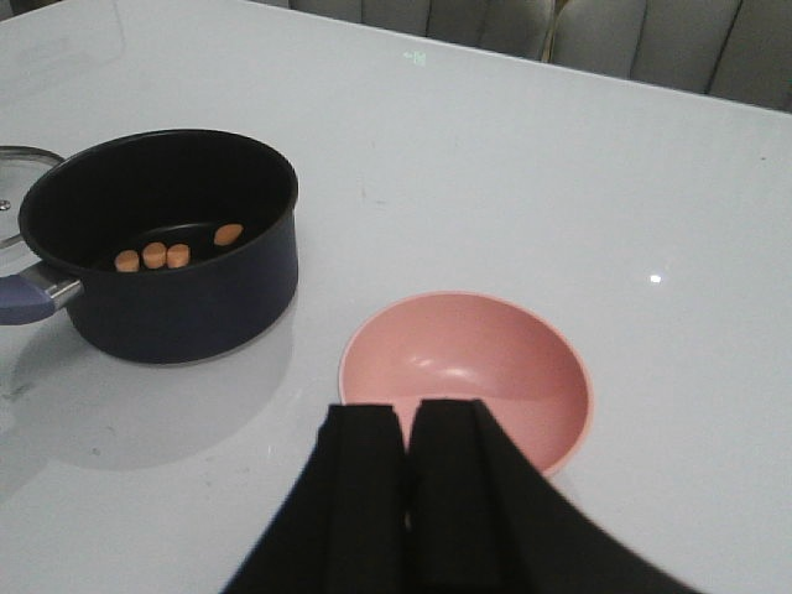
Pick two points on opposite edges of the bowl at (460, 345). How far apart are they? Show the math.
True size ~ 13.4 cm
Opposite edges: (347, 345), (591, 403)
Size in the image = sqrt((591 - 347)**2 + (403 - 345)**2) = 251 px
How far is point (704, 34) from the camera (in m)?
0.971
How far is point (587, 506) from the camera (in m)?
0.335
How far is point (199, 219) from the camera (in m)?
0.509
